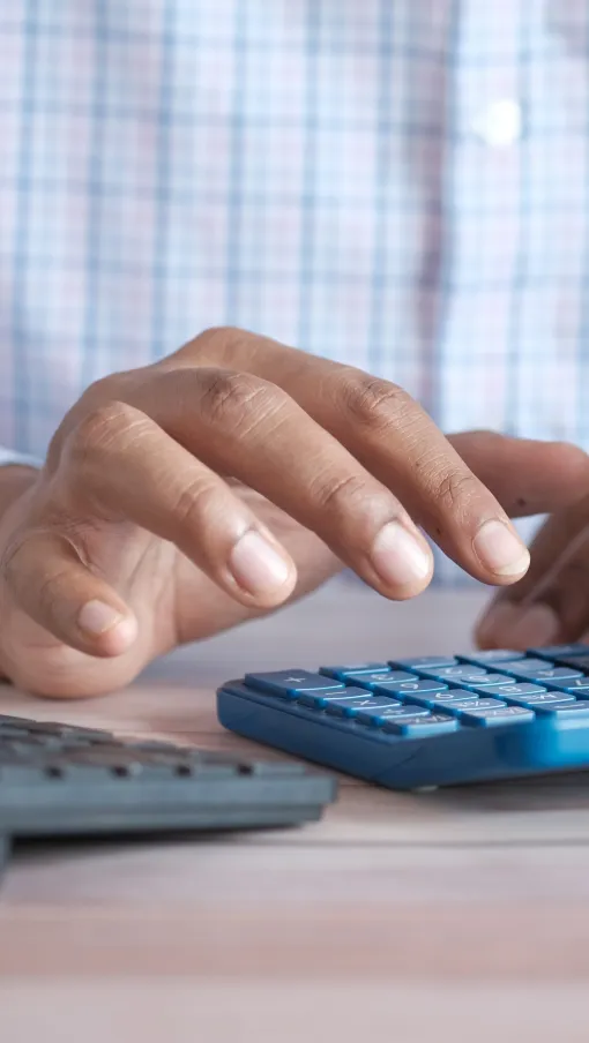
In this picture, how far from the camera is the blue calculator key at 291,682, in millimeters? I'd estimate 441 mm.
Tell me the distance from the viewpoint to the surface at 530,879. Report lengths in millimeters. It's roughly 343 mm from the lens.
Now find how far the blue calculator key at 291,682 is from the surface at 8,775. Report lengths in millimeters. Roughly 118 mm.
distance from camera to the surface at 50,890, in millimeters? It's roughly 335 mm from the lens.
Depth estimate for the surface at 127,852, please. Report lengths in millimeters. Somewhere near 352 mm.
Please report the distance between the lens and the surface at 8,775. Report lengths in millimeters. That's 333 mm.
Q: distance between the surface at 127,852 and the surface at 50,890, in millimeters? 21 mm
